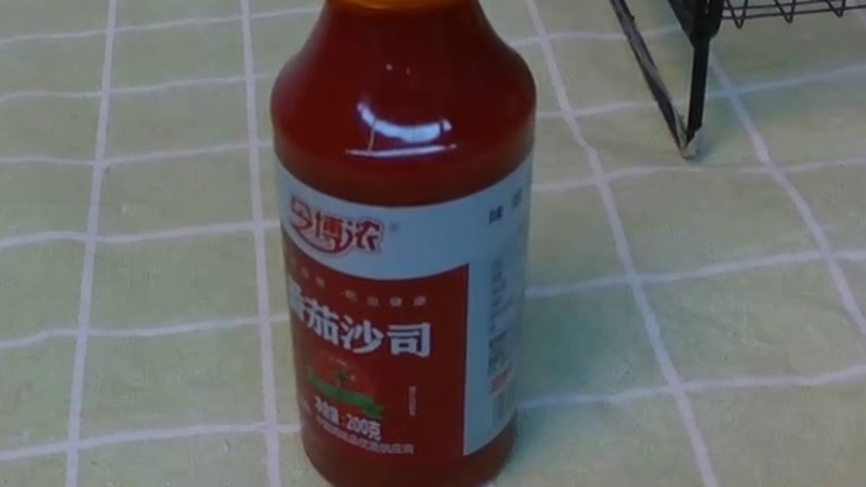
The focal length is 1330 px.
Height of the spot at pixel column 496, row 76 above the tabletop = 100 mm
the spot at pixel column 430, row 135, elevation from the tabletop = 96 mm
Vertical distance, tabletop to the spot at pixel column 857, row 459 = 0 mm
